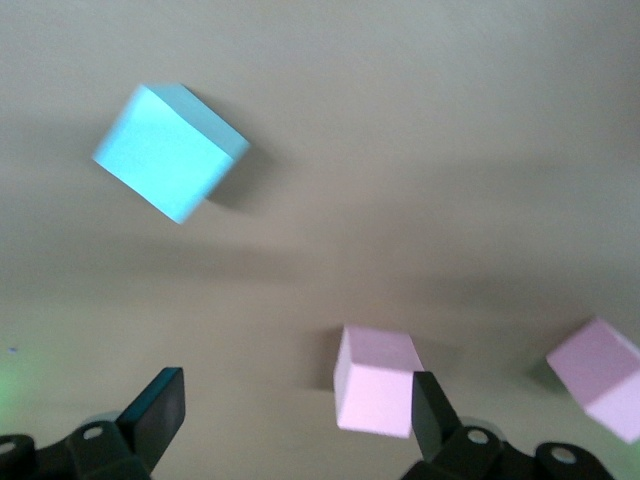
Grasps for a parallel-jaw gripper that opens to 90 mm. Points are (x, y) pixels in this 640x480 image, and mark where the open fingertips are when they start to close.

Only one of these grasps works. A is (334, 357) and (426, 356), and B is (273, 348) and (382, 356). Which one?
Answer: A

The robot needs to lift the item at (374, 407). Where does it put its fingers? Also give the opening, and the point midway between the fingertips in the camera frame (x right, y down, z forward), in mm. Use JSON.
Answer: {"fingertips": [[329, 369], [413, 381]], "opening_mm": 73, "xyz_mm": [41, 110, 324]}

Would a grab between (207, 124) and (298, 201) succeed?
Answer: No

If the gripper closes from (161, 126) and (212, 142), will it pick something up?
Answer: No

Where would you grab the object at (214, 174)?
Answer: [[128, 104], [229, 190]]

